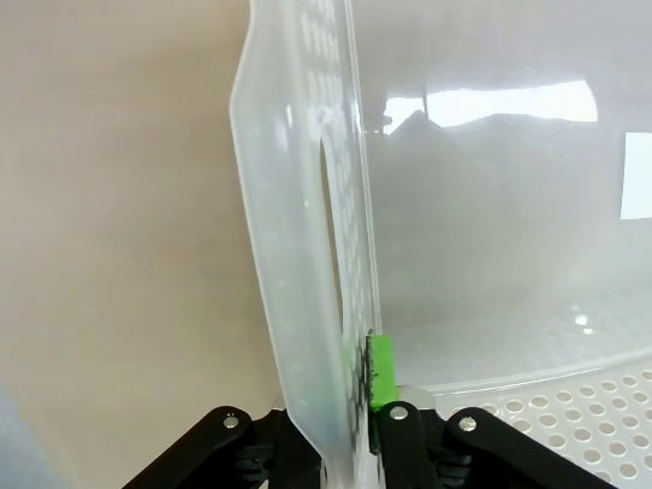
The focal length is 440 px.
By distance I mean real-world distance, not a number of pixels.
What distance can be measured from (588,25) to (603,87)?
0.91 inches

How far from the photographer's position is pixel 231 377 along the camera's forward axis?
185 mm

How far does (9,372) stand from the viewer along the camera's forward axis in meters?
0.206

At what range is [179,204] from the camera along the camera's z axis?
158 millimetres

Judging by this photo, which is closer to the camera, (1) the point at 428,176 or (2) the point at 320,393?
(2) the point at 320,393

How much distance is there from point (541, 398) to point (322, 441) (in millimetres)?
115

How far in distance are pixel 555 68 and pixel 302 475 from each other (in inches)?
5.73

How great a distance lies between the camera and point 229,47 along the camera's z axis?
0.136 m

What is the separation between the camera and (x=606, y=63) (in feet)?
0.408

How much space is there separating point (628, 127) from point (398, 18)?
0.311ft

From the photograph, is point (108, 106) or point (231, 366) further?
point (231, 366)

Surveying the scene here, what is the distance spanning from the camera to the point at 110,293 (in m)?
0.176

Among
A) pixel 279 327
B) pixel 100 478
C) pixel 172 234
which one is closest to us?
pixel 279 327

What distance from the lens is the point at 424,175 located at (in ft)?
0.482

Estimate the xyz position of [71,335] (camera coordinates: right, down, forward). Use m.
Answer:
(-0.126, 0.045, 0.187)

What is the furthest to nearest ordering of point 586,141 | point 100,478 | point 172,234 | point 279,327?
point 100,478 → point 172,234 → point 586,141 → point 279,327

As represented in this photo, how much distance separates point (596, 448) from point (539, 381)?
42 mm

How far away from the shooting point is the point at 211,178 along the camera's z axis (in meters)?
0.153

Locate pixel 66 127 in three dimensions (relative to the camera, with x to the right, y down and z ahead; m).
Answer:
(-0.105, -0.046, 0.150)

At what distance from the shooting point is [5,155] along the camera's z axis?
0.157 metres

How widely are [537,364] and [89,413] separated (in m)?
0.231

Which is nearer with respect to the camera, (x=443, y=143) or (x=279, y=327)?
(x=279, y=327)

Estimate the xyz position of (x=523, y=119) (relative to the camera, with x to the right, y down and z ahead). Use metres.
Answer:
(0.068, -0.043, 0.136)
